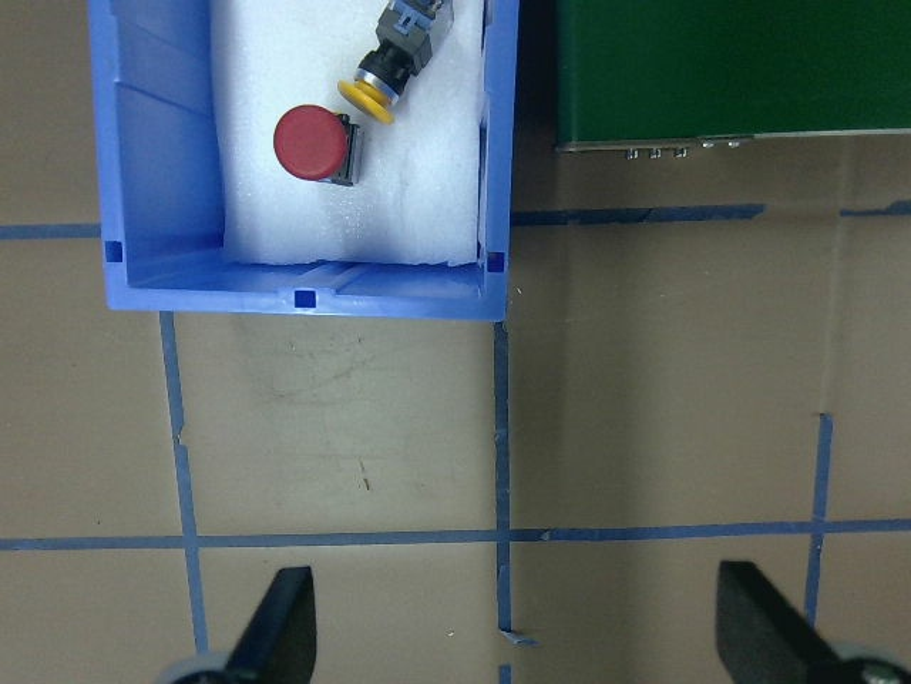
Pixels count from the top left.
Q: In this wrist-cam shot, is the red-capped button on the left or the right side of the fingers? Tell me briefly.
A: Should be left.
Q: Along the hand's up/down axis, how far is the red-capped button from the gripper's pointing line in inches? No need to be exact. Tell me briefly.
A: Jog 6 inches up.
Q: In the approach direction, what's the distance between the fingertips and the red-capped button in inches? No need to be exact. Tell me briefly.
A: Still 8 inches.
